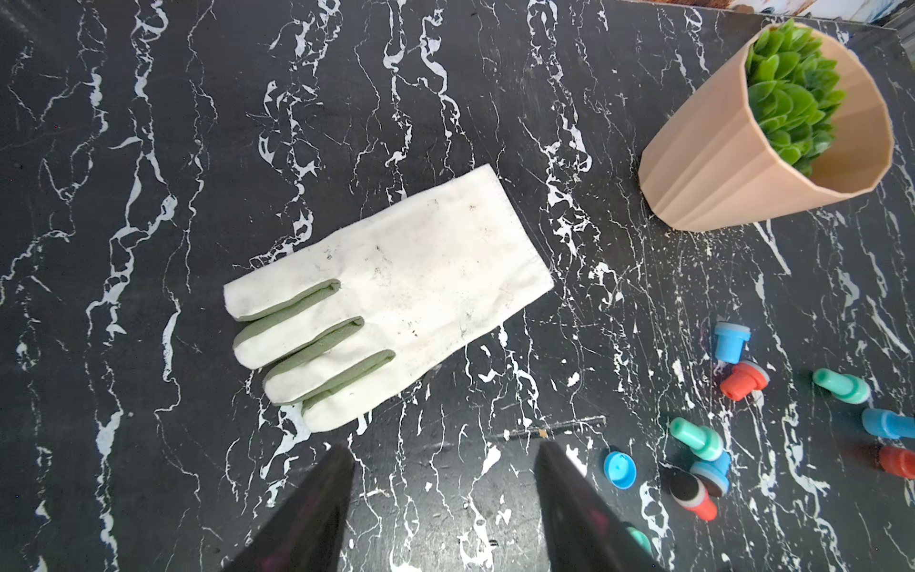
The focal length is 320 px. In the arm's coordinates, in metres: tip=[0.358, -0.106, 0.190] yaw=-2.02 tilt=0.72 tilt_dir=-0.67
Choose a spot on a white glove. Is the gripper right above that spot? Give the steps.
White glove: at (389, 294)
Where the gripper would land: (406, 396)
Offset right in the image ≈ -0.017 m
Offset up in the image ≈ 0.077 m
Image right, in the arm's axes = (cos(yaw), sin(yaw)) = (cos(-2.02), sin(-2.02)) = (-0.434, -0.901)
Image up, in the arm's axes = (-sin(yaw), cos(yaw)) = (0.901, -0.434)
Move = offset right × image right + offset up × image up = -0.017 × (-0.434, -0.901) + 0.077 × (0.901, -0.434) = (0.077, -0.018) m
Target = tip + move = (0.358, -0.106) + (0.077, -0.018) = (0.435, -0.124) m
Distance to move = √(0.077² + (-0.018)²) = 0.079 m
Lined up (within 0.02 m)? 0.079 ≥ 0.02, so no
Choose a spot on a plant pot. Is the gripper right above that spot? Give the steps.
Plant pot: at (716, 179)
Where the gripper would land: (406, 396)
Offset right in the image ≈ 0.240 m
Offset up in the image ≈ 0.159 m
Image right, in the arm's axes = (cos(yaw), sin(yaw)) = (cos(-2.02), sin(-2.02)) = (-0.434, -0.901)
Image up, in the arm's axes = (-sin(yaw), cos(yaw)) = (0.901, -0.434)
Move = offset right × image right + offset up × image up = 0.240 × (-0.434, -0.901) + 0.159 × (0.901, -0.434) = (0.039, -0.285) m
Target = tip + move = (0.358, -0.106) + (0.039, -0.285) = (0.397, -0.391) m
Distance to move = √(0.039² + (-0.285)²) = 0.288 m
Lined up (within 0.02 m)? 0.288 ≥ 0.02, so no
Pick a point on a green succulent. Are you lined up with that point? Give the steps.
Green succulent: at (792, 78)
Where the gripper would land: (406, 396)
Offset right in the image ≈ 0.266 m
Offset up in the image ≈ 0.214 m
Image right, in the arm's axes = (cos(yaw), sin(yaw)) = (cos(-2.02), sin(-2.02)) = (-0.434, -0.901)
Image up, in the arm's axes = (-sin(yaw), cos(yaw)) = (0.901, -0.434)
Move = offset right × image right + offset up × image up = 0.266 × (-0.434, -0.901) + 0.214 × (0.901, -0.434) = (0.077, -0.333) m
Target = tip + move = (0.358, -0.106) + (0.077, -0.333) = (0.435, -0.439) m
Distance to move = √(0.077² + (-0.333)²) = 0.342 m
Lined up (within 0.02 m)? 0.342 ≥ 0.02, so no
